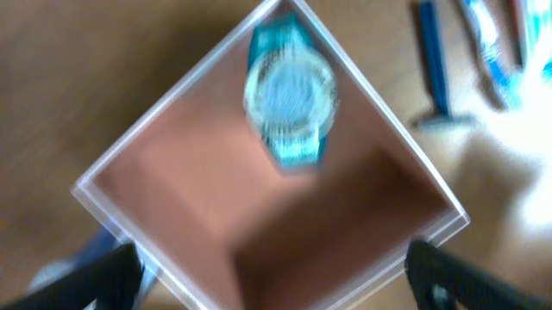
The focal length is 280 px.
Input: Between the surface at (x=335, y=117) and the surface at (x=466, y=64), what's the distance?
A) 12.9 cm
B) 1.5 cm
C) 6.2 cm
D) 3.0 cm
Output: A) 12.9 cm
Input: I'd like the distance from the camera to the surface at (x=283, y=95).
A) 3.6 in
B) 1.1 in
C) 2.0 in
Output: A) 3.6 in
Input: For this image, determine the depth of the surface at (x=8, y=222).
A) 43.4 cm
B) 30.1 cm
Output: B) 30.1 cm
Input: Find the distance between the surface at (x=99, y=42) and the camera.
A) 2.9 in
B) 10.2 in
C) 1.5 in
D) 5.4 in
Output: B) 10.2 in
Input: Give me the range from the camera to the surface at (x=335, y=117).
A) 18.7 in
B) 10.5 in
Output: B) 10.5 in
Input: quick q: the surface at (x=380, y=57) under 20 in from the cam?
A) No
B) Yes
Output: B) Yes
